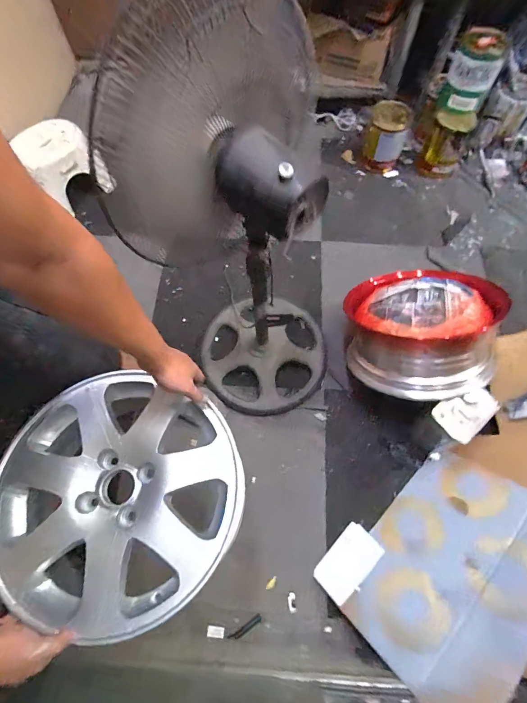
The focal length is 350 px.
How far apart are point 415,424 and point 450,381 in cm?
22.5

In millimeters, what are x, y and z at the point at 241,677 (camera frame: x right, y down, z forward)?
(-45, 656, 696)

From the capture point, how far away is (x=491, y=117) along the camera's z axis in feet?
4.719

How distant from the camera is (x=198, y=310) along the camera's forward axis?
124.1 centimetres

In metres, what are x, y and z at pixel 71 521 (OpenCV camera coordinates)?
(-0.306, 0.270, 0.550)

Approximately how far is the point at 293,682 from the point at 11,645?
0.559 meters

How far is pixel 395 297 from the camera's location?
93.9 cm

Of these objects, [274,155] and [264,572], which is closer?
[274,155]

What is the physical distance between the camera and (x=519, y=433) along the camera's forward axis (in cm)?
92.3

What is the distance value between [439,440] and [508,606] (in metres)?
0.394

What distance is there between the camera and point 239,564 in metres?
0.935

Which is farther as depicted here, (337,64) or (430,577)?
(337,64)

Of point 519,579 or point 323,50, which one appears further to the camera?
point 323,50

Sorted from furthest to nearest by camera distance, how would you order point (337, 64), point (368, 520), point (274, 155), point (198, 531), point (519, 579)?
point (337, 64) > point (368, 520) > point (519, 579) > point (198, 531) > point (274, 155)

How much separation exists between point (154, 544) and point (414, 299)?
790 mm

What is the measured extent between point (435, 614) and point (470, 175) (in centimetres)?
164.0

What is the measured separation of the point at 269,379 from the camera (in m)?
1.125

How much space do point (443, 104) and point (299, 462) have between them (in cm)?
153.7

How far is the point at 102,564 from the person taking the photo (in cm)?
54.1

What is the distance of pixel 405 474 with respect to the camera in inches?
40.09

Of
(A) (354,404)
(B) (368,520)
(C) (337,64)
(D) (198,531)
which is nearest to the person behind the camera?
(D) (198,531)

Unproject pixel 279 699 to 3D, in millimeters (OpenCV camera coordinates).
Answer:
(30, 646, 641)

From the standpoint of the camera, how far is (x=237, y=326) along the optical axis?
1153 millimetres
